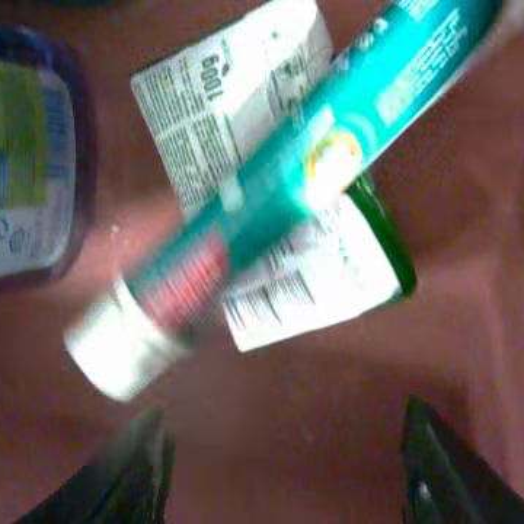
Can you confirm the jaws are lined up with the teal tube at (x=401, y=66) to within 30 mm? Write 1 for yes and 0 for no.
0
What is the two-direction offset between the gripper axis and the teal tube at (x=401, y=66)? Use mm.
The gripper should go 30 mm right and 67 mm up.
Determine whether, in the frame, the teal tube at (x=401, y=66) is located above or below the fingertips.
The teal tube at (x=401, y=66) appears above the fingertips in the frame.
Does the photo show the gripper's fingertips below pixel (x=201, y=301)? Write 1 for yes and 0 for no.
1.
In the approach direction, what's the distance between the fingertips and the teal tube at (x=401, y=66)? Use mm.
The teal tube at (x=401, y=66) is 41 mm ahead.
